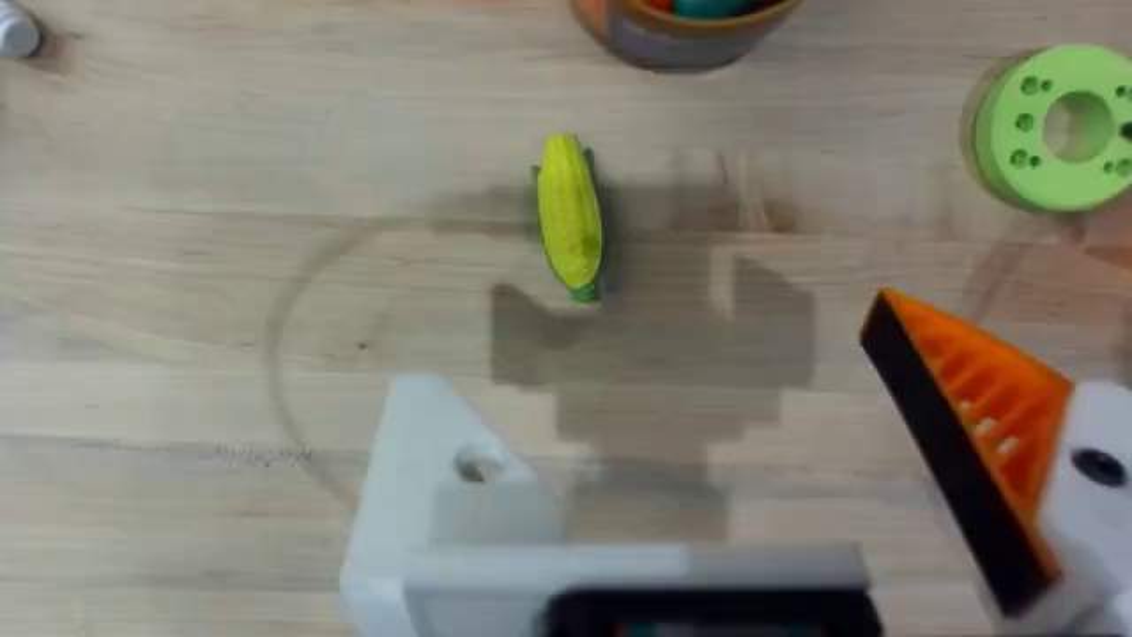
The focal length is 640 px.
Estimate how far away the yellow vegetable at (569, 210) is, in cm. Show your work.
Real size ≈ 8.9 cm
Edge pixels: (562, 135), (578, 301)
Apparent size = √((578 - 562)² + (301 - 135)²) = 167 px
Depth = focal length · real size / apparent size = 640 · 8.9 / 167 = 34.1 cm
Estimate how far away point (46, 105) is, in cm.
38.8
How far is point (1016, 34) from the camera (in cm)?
39.2
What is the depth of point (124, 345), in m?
0.380
